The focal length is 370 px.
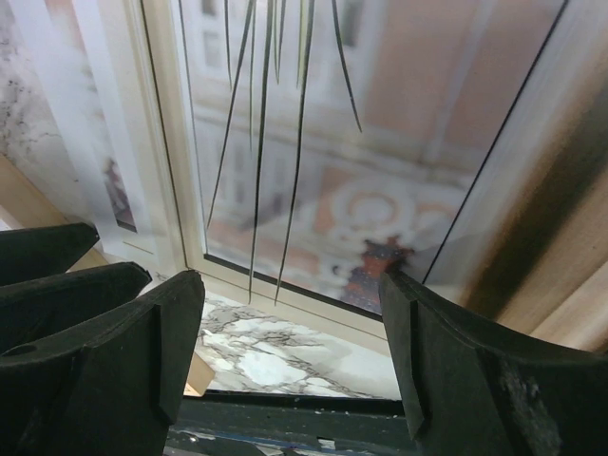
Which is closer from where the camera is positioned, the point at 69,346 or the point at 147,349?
the point at 69,346

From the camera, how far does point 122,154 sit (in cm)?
16.2

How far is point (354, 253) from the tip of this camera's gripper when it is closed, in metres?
0.027

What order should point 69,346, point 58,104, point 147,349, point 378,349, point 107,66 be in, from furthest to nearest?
point 378,349
point 58,104
point 107,66
point 147,349
point 69,346

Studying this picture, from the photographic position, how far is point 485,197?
0.378ft

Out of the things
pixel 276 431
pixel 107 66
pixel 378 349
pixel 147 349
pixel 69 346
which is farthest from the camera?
pixel 276 431

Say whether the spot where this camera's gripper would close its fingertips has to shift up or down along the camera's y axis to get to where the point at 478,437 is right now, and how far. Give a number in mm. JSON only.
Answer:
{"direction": "down", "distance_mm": 20}

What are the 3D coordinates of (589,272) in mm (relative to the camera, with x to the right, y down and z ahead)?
(91, 14, 118)

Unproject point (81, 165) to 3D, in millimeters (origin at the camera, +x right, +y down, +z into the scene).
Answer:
(-110, -31, 180)

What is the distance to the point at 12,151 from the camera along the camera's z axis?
0.198 metres

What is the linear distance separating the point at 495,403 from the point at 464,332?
0.022m

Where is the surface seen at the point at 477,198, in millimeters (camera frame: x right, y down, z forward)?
(53, -10, 116)

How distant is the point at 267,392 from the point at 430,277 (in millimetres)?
191

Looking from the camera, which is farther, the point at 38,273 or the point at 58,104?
the point at 38,273

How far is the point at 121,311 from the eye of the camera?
0.329ft

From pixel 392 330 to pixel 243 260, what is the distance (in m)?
0.078

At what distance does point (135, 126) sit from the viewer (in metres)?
0.149

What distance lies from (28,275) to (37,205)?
43mm

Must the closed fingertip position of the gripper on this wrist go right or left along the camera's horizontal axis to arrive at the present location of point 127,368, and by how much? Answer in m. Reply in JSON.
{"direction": "left", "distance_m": 0.036}

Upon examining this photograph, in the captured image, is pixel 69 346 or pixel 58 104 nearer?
pixel 69 346

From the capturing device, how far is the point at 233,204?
15.7 centimetres

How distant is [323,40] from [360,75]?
0.014 m

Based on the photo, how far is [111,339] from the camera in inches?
3.20

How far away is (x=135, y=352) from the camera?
9.1 cm

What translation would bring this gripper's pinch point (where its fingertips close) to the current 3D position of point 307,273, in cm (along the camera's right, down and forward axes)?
(0.6, 0.0, 1.9)

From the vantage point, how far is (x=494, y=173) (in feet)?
0.360

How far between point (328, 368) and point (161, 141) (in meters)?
0.158
